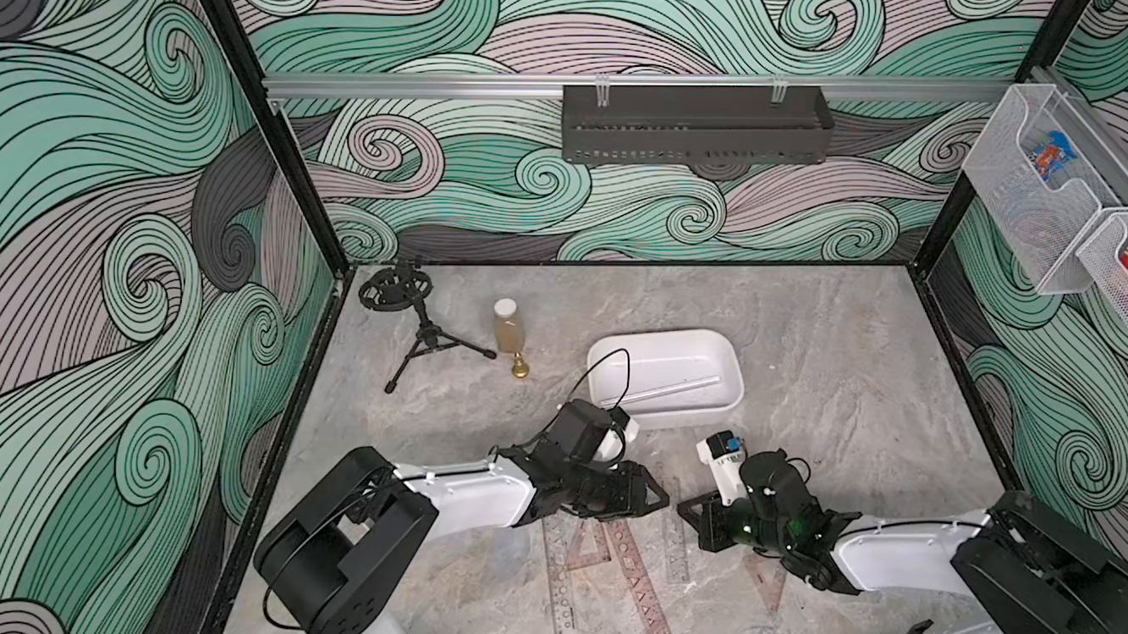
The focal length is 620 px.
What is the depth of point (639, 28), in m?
0.918
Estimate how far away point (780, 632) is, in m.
0.805
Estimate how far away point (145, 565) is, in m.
0.751
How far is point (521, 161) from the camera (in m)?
1.105
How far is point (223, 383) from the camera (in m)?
0.909
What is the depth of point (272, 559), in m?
0.466
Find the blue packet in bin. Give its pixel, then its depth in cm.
(1058, 149), 84.8 cm
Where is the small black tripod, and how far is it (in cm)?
(394, 288), 87.4 cm
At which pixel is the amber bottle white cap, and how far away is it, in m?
(509, 319), 1.036 m
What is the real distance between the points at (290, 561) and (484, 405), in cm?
56.9
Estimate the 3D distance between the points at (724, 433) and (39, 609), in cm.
76.5
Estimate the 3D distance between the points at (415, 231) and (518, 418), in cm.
45.4
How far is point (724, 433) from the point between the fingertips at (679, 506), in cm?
14.5
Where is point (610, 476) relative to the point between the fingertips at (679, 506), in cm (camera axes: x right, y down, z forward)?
-10.2, -6.9, -9.8
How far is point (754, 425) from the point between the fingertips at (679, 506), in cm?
19.9
